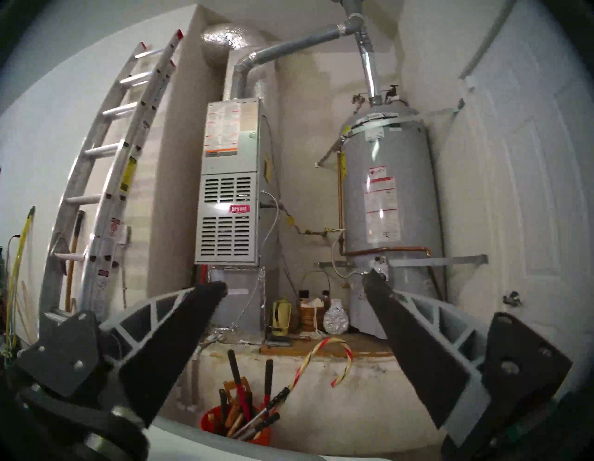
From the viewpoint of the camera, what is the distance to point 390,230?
1264 millimetres

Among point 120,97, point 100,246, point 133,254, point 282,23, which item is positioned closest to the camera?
point 100,246

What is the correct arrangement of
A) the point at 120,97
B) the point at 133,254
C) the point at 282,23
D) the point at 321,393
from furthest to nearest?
the point at 282,23
the point at 120,97
the point at 133,254
the point at 321,393

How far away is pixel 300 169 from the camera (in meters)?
2.03

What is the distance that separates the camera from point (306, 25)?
187.0cm

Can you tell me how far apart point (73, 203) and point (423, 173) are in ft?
6.68

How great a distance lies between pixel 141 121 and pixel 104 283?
89.4 centimetres

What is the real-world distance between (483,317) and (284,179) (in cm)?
172.8

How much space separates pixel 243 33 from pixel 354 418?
281.1 cm

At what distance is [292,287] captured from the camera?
1849mm

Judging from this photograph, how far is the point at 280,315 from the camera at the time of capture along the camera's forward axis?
4.352 feet

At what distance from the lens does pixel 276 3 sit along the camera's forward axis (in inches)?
64.32

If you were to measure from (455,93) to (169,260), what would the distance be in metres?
2.04

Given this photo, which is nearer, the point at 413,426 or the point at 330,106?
the point at 413,426

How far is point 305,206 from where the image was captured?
196.9 cm

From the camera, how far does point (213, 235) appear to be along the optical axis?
123.0 centimetres

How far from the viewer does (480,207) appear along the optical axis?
3.355 feet

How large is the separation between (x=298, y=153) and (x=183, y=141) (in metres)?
0.98

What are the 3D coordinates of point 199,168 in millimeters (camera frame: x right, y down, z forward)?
(-761, -462, 1778)

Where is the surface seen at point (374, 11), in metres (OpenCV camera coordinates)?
(0.737, -1.947, 1.681)

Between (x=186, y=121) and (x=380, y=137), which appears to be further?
(x=186, y=121)

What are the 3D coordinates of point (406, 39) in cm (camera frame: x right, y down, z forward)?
(99.8, -165.0, 168.9)

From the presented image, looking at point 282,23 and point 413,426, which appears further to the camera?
point 282,23
